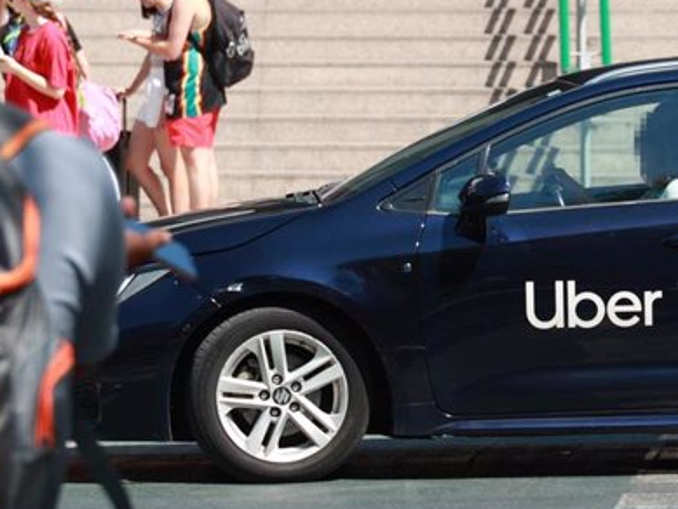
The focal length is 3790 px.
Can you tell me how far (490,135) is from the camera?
14112 millimetres

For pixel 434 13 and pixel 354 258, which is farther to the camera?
pixel 434 13

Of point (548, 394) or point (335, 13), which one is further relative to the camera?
point (335, 13)

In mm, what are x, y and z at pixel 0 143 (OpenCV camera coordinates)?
(-357, -117, 3996)

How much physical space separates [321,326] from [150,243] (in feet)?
31.4

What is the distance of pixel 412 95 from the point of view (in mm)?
25671

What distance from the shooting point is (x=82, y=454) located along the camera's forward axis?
456 cm

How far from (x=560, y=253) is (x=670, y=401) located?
2.22 ft

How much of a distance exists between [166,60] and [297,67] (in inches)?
205

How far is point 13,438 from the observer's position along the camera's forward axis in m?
3.84

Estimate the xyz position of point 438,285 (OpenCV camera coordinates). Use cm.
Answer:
(36, 11, 1381)

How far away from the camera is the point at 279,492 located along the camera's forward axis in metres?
13.8

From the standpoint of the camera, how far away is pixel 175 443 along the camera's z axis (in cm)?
1624

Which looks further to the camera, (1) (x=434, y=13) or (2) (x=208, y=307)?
(1) (x=434, y=13)

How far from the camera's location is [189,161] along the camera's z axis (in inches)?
839

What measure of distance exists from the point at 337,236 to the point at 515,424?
3.21 feet

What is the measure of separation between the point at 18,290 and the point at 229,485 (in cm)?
1039

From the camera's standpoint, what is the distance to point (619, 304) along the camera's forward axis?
13.8 meters

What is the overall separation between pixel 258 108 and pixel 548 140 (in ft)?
37.9

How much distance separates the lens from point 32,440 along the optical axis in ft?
12.8

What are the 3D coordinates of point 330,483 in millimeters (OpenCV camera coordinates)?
(-33, 856, 14170)
